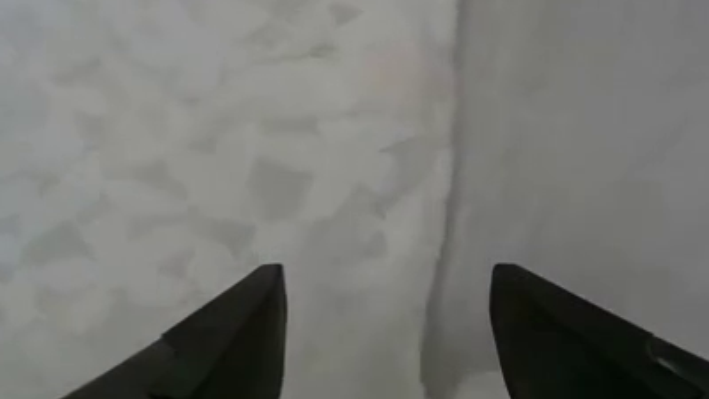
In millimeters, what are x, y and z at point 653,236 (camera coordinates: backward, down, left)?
(-150, 10, -77)

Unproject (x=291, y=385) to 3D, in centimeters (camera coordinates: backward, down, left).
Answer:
(-14.8, 4.8, 1.6)

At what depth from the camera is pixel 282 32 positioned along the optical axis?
0.528 ft

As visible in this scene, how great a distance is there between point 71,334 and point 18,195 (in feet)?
0.138

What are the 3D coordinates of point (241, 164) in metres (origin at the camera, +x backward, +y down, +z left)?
(-0.156, -0.010, 0.031)

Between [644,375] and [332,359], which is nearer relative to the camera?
[644,375]

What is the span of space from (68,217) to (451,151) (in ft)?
0.351

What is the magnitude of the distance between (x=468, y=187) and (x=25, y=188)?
123 mm

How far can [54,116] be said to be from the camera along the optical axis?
0.526ft

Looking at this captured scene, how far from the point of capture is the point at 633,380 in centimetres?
6.4

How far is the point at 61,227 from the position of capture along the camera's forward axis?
156 millimetres

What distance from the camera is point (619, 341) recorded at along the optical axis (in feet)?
0.243

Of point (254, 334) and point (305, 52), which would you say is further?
point (305, 52)

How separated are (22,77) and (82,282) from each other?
2.47 inches

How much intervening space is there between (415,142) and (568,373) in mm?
87

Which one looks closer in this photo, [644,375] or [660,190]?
[644,375]

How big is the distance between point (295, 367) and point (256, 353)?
7.1 cm

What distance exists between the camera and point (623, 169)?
0.500ft

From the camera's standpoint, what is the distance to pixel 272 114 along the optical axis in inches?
6.20

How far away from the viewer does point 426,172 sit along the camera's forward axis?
0.154 m

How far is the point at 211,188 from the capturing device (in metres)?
0.156
